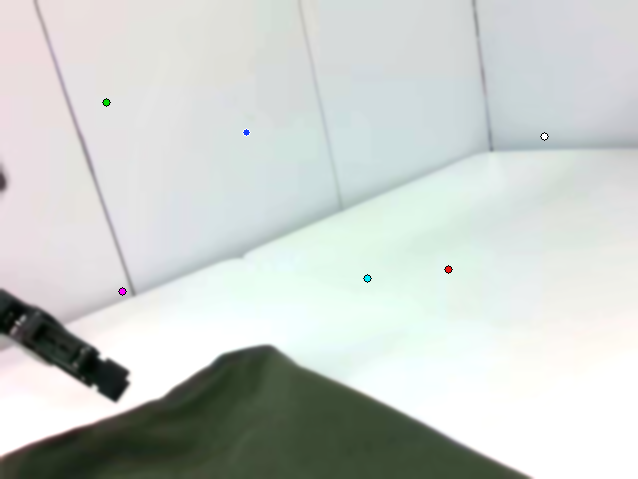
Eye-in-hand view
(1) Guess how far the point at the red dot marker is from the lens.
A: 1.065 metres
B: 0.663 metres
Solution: B
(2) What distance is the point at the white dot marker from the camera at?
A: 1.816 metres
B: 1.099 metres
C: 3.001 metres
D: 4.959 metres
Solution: B
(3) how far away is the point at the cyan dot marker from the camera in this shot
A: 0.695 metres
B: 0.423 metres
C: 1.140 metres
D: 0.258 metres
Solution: A
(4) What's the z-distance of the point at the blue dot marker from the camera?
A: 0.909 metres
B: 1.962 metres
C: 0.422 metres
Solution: A
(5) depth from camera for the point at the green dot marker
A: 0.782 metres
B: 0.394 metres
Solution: A
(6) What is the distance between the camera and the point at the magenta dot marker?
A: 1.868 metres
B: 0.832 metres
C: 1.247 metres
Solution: B
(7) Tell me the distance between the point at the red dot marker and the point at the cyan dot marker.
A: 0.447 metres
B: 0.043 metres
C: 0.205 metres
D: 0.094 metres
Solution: D
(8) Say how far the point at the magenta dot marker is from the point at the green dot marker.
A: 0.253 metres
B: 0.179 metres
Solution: A
